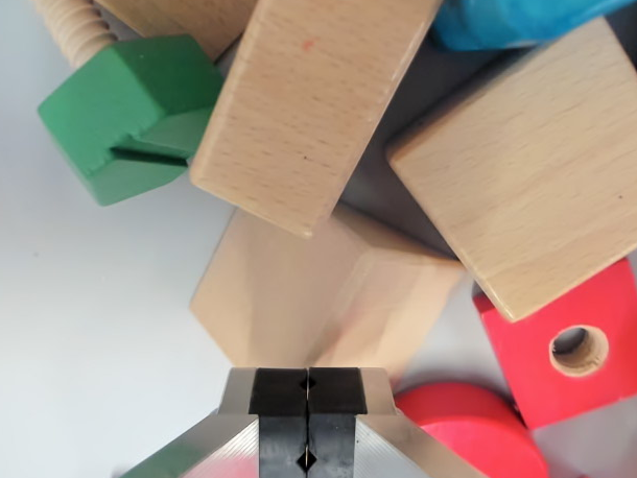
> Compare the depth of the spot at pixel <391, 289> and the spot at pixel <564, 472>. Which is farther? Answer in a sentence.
My answer is the spot at pixel <564, 472>.
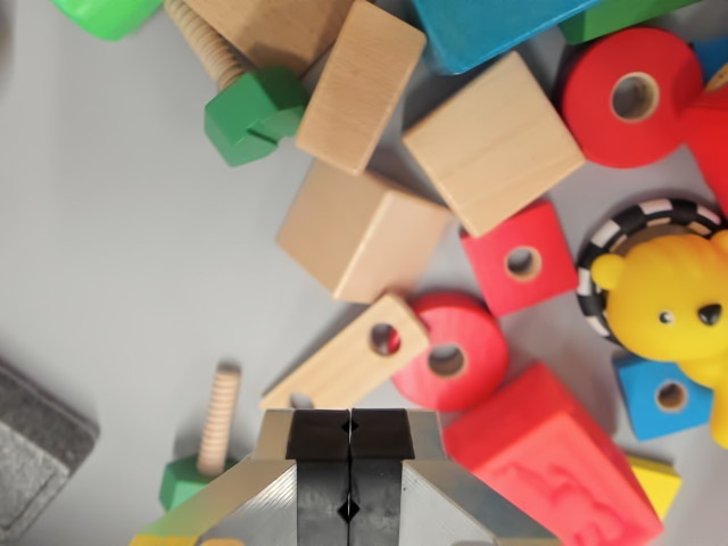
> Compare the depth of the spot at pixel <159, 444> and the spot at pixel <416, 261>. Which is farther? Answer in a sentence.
My answer is the spot at pixel <159, 444>.
